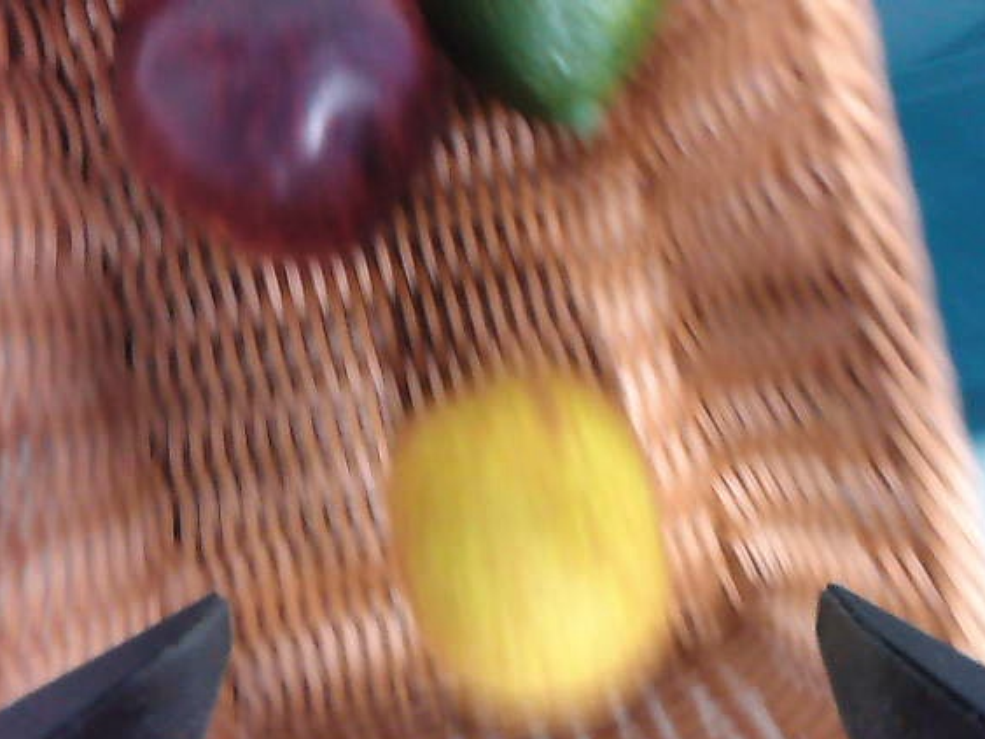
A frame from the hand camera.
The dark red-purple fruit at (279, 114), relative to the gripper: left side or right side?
Going by the photo, left.
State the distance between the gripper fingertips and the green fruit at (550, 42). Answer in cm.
About 10.8 cm from the green fruit at (550, 42).
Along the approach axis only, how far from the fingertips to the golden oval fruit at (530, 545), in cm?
3.1 cm along the approach axis.
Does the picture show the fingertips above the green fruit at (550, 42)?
No.
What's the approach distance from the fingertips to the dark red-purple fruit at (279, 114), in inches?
About 1.7 in, forward only.
